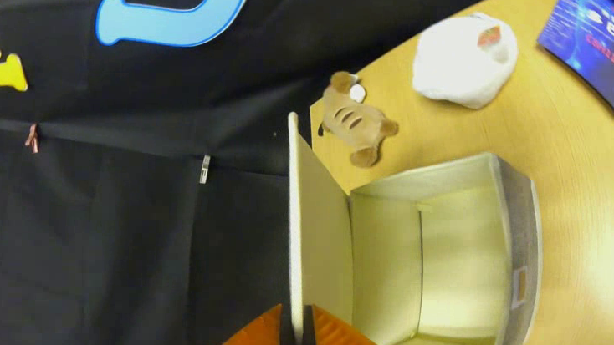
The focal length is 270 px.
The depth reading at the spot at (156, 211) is 823 millimeters.
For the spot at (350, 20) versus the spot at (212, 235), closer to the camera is the spot at (350, 20).
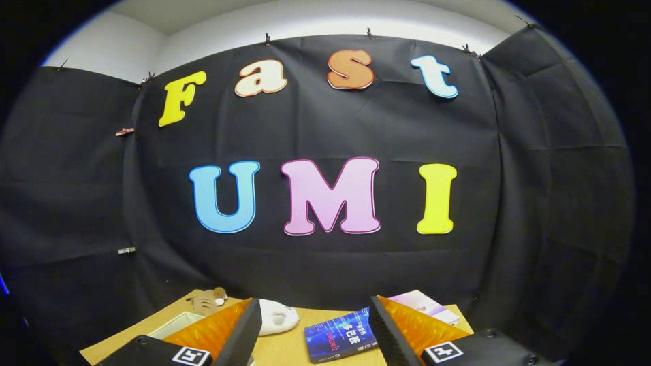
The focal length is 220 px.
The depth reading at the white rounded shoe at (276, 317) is 535 millimeters.
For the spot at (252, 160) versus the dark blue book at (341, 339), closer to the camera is the dark blue book at (341, 339).
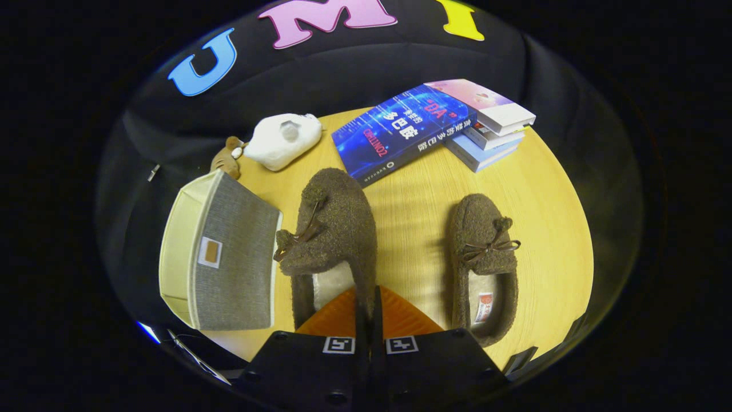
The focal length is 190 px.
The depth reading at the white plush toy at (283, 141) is 344 millimeters.
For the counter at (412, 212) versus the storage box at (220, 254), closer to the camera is the storage box.
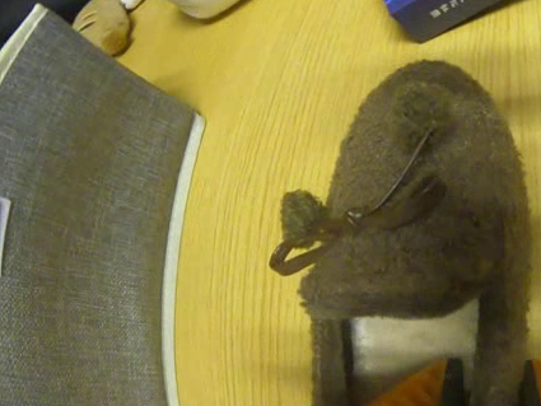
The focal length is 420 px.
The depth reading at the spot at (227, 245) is 272 millimeters.
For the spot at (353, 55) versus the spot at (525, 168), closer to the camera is the spot at (525, 168).
